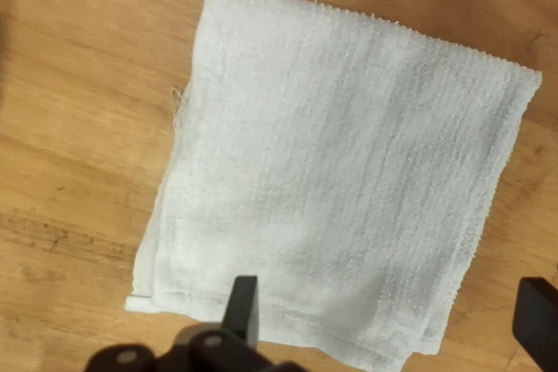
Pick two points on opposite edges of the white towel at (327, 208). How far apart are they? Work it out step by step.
True span: about 20.6 cm
Endpoints: (291, 344), (378, 19)
Span in pixels = sqrt((378 - 291)^2 + (344 - 19)^2) = 336 px
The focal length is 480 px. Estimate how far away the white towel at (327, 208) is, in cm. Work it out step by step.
Distance = focal length * true span / span in pixels = 480 * 20.6 / 336 = 29.4 cm
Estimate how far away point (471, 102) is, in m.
0.277
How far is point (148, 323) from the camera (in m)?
0.331
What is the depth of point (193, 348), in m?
0.112
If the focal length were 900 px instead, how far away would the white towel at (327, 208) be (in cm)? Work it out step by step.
Distance = focal length * true span / span in pixels = 900 * 20.6 / 336 = 55.2 cm
